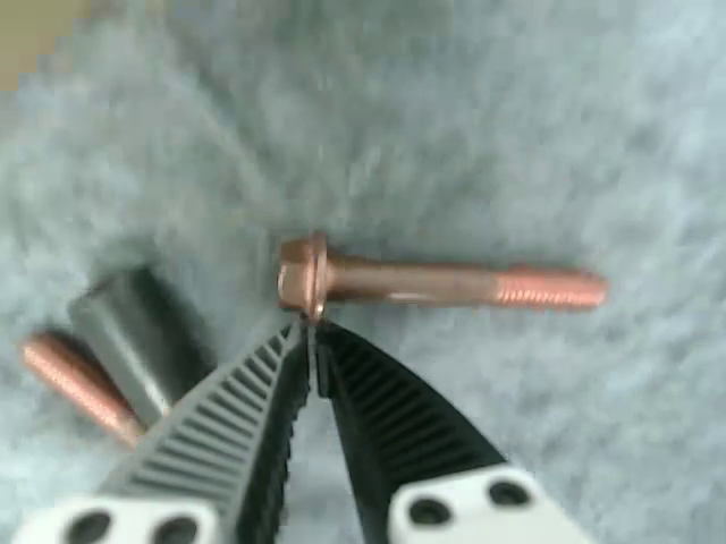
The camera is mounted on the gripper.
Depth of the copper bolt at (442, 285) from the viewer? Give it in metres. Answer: Around 0.110 metres.
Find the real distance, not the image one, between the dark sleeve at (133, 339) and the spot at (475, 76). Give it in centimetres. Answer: Around 8.9 centimetres.
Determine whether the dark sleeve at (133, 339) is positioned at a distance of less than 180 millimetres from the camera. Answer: Yes.
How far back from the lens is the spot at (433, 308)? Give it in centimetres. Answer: Around 11.7 centimetres.
